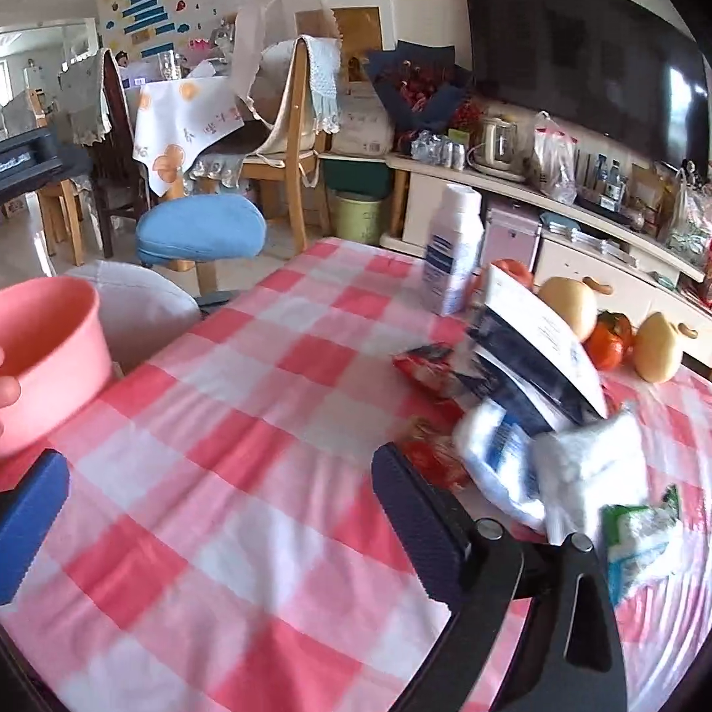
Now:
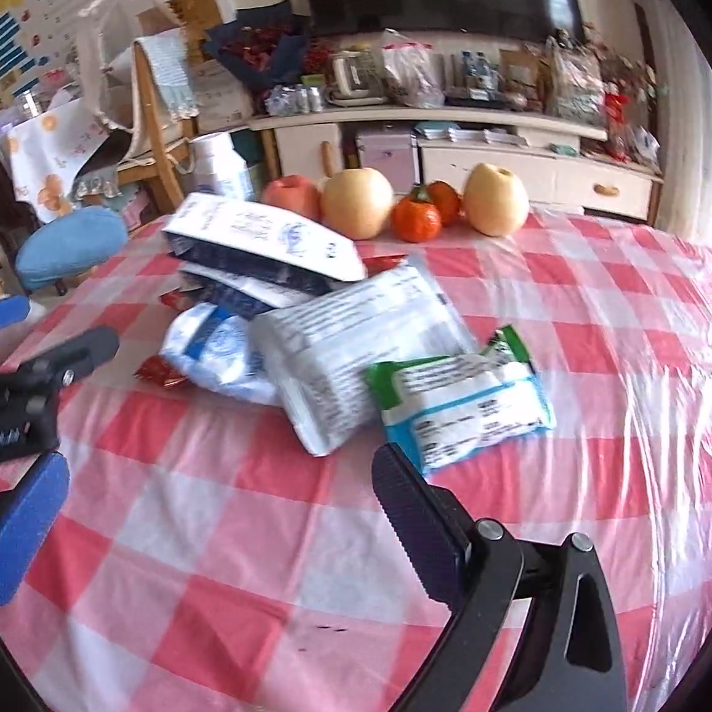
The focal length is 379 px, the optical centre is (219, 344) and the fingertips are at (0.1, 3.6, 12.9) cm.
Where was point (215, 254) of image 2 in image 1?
[512, 349]
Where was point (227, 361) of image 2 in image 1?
[512, 476]
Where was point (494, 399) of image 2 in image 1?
[665, 549]
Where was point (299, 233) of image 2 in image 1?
[576, 354]
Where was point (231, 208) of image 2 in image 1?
[531, 303]
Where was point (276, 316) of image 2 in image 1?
[560, 442]
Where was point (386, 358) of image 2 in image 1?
[617, 501]
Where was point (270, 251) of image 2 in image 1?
[562, 367]
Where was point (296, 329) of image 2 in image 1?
[574, 459]
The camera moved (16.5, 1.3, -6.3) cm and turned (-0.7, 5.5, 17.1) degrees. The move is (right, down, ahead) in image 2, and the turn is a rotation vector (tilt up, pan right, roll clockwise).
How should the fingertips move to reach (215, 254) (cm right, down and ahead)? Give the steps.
Same point in image 1: (512, 349)
Lens distortion: too large to triangulate
Estimated depth ≈ 26.6 cm
Right of the camera ≈ -0.3 cm
Down from the camera ≈ -6.5 cm
From the fingertips = (right, down, depth) - fingertips = (-0.3, -6.5, 26.6) - (0.1, 3.6, 12.9) = (-0.4, -10.1, 13.7) cm
Would closing now pinch that exact spot? no
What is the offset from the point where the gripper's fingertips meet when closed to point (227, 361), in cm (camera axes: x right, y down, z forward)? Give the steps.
Same point in image 1: (512, 476)
Lens distortion: too large to triangulate
Estimated depth ≈ 23.8 cm
Right of the camera = (x - centre x) × depth / focal length = (227 - 219) × 23.8 / 379 = 0.5 cm
Down from the camera = (y - centre y) × depth / focal length = (361 - 344) × 23.8 / 379 = 1.1 cm
From the fingertips = (right, down, depth) - fingertips = (0.5, 1.1, 23.8) - (0.1, 3.6, 12.9) = (0.4, -2.5, 10.9) cm
Would closing now pinch that exact spot? no
